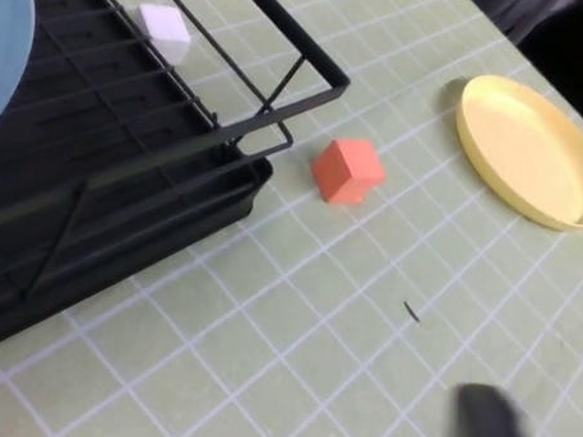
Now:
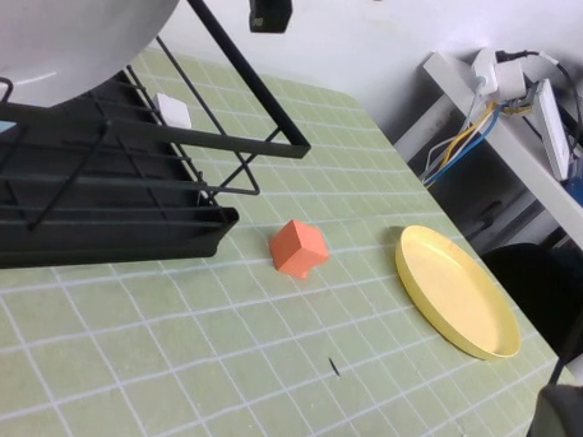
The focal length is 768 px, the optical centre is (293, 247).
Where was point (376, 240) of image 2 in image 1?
[433, 109]
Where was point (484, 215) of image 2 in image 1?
out of view
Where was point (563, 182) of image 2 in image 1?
out of view
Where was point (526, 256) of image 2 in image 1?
out of view
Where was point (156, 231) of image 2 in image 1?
[176, 219]
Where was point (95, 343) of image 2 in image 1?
[135, 398]
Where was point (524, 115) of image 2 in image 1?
out of view
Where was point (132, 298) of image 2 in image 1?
[166, 316]
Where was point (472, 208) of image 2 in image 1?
out of view
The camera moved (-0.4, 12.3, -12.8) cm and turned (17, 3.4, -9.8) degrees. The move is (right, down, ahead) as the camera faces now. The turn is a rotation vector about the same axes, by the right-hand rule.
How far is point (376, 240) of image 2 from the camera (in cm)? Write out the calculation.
In image 1: (433, 109)
Lens distortion: small
Corrected for the turn = (433, 109) rotated by (-17, -3.4, 9.8) degrees = (387, 360)
Disparity in y = 360 − 240 = 120 px
Pixels from centre = 360 − 247 = 113 px
Depth = (focal length × move down − pixels from centre × move ahead) ÷ disparity = (768 × 12.3 − 113 × (-12.8)) ÷ 120 = (9446.4 − (-1446.4)) ÷ 120 = 10892.8 ÷ 120 = 90.8 cm
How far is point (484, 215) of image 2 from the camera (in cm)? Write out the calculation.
In image 1: out of view, so can't triangulate
Estimated depth ≈ 254.2 cm
